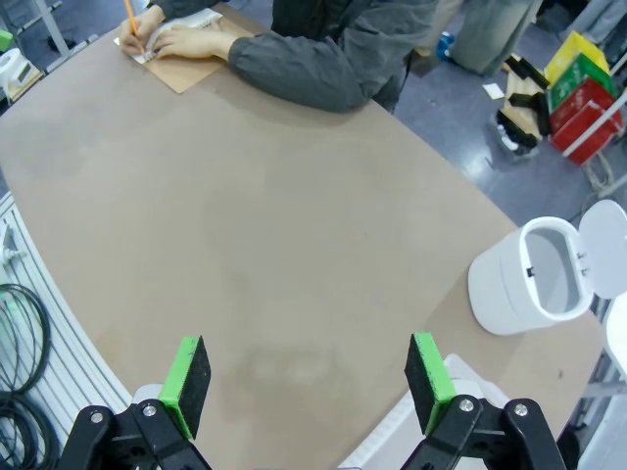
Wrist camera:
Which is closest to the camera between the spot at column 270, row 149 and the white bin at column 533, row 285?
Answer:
The white bin at column 533, row 285.
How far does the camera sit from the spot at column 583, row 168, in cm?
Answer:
174.5 centimeters.
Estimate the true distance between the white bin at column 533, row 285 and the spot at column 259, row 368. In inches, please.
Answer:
13.7 inches.
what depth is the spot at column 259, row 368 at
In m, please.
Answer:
0.426 meters.
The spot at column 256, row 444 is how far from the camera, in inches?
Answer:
15.4 inches.
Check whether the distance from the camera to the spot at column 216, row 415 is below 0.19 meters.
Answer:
No.
